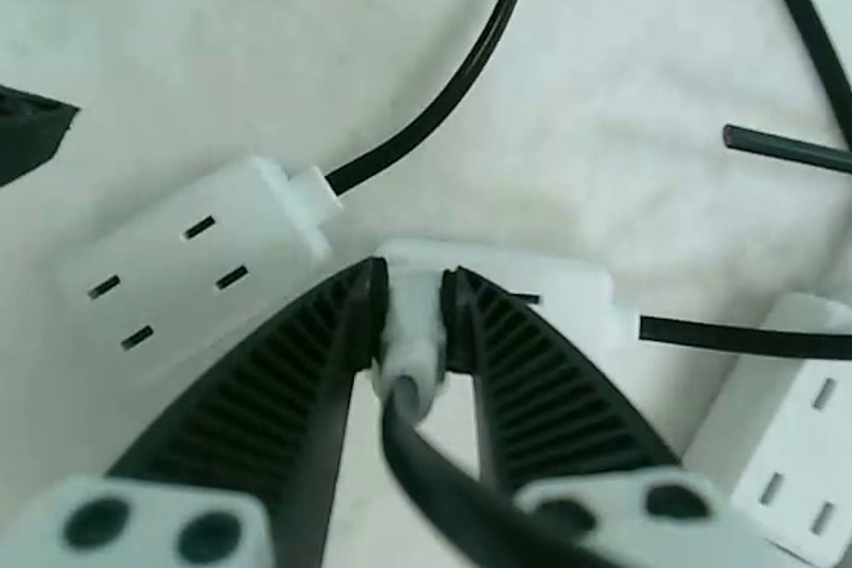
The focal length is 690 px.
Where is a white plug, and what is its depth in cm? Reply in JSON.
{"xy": [213, 254], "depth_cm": 13.6}
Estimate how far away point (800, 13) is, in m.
0.158
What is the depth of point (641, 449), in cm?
8.6
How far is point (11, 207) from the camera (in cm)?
15.4
